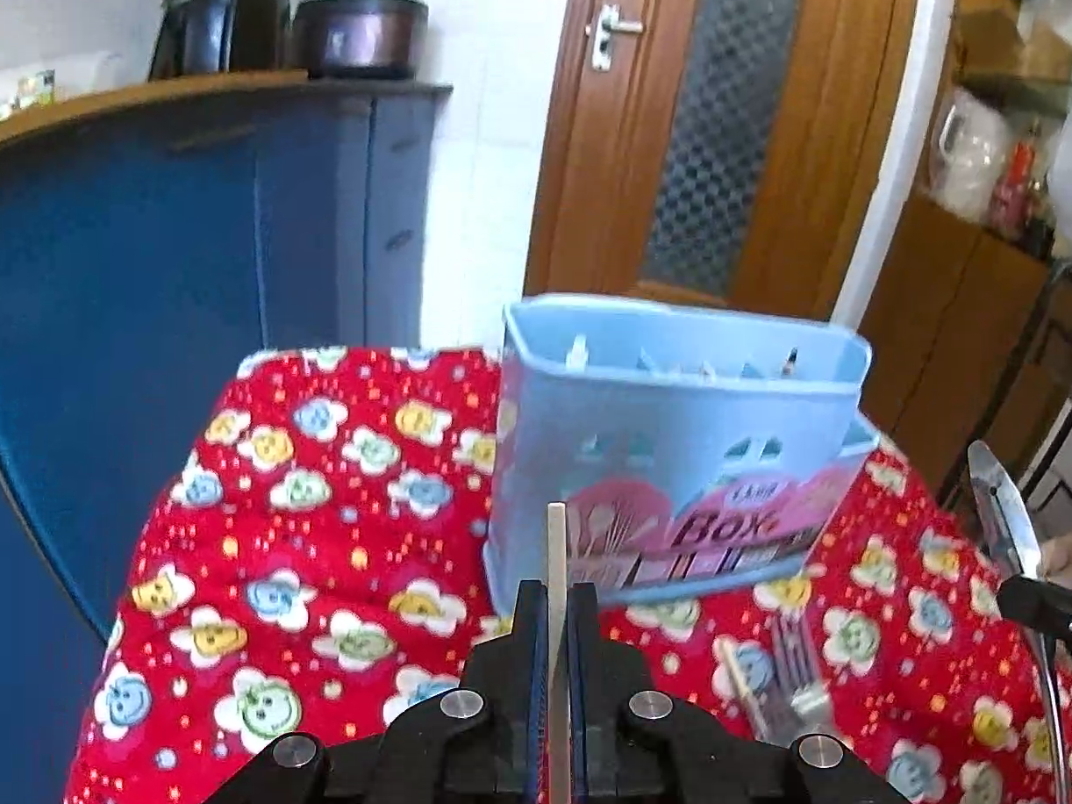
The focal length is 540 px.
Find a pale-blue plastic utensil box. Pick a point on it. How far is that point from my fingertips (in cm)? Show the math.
Where the fingertips would meet: at (561, 598), depth ≈ 13.1 cm
Pale-blue plastic utensil box: at (672, 462), depth ≈ 20.6 cm
Ahead = object depth - fingertip depth = 20.6 - 13.1 = 7.5 cm
Right of the fingertips ≈ 4.3 cm
Down from the fingertips ≈ -3.3 cm
Total distance = sqrt(ahead^2 + right^2 + down^2) = sqrt(7.5^2 + 4.3^2 + (-3.3)^2) = 9.3 cm
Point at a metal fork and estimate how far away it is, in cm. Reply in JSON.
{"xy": [796, 665], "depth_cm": 24.4}
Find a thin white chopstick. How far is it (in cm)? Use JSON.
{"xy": [556, 557], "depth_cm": 12.2}
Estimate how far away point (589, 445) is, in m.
0.196
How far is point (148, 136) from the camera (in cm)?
34.6
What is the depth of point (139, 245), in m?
0.398
